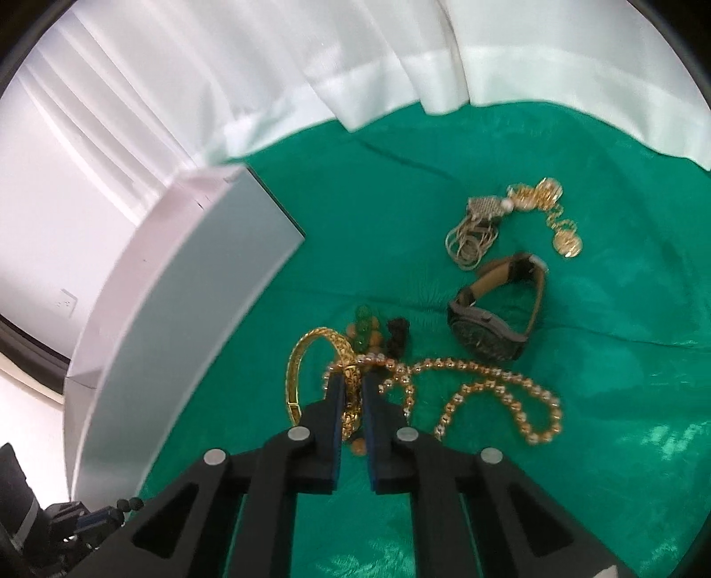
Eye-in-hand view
Q: distance from camera to the spot at (408, 86) (meters)? Return JSON.
A: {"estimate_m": 0.314}
Q: Verify: the spot at (340, 319) has smaller depth from the camera than the spot at (496, 431). Return JSON.
A: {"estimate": false}
Q: The spot at (425, 102) — depth (meters)? Return JSON.
A: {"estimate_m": 0.297}
